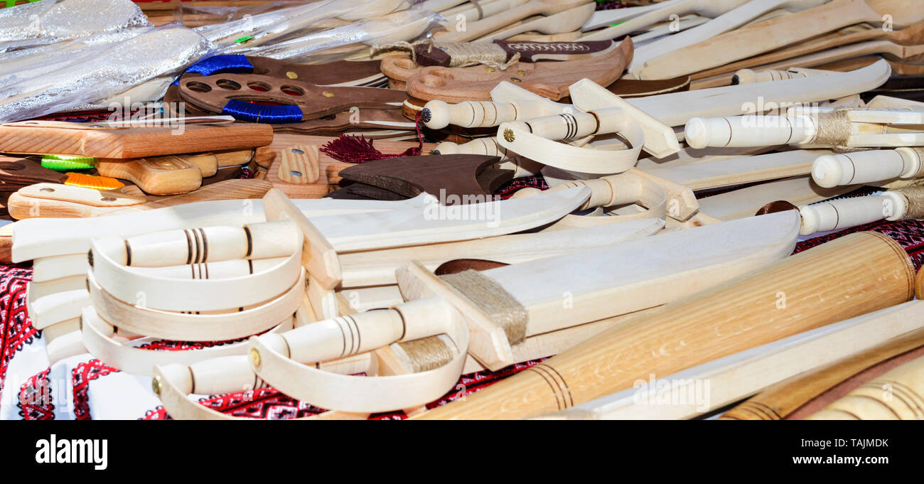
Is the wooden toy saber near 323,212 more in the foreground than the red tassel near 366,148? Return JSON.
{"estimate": true}
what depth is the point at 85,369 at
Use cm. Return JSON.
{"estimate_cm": 92.7}
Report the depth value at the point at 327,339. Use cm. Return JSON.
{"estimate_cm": 83.5}
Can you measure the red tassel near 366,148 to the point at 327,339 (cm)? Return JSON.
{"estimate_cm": 47.2}
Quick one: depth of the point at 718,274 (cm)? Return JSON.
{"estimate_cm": 100.9}
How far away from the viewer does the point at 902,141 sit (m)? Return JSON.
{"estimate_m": 1.174}
